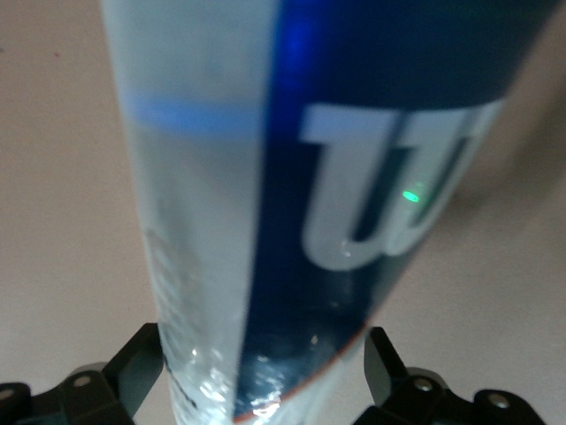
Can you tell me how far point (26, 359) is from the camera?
299mm

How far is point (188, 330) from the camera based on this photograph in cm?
14.6

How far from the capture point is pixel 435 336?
0.601ft

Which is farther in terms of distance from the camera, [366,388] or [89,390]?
[366,388]

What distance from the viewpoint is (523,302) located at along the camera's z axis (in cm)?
15.6

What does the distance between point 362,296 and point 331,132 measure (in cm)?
8.7

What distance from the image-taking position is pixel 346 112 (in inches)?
4.13

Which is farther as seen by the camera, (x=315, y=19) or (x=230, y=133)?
(x=230, y=133)

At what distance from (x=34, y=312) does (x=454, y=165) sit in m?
0.28

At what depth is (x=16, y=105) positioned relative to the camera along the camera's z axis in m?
0.13

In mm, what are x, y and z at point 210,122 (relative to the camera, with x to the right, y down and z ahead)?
(-25, -30, 112)

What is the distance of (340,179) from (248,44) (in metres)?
0.05

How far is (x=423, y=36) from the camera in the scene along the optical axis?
3.65 inches

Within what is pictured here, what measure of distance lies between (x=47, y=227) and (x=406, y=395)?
18.2 cm

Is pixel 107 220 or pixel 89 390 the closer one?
pixel 89 390

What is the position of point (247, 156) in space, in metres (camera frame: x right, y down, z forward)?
(-0.013, -0.020, 0.114)

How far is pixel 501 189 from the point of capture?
121mm
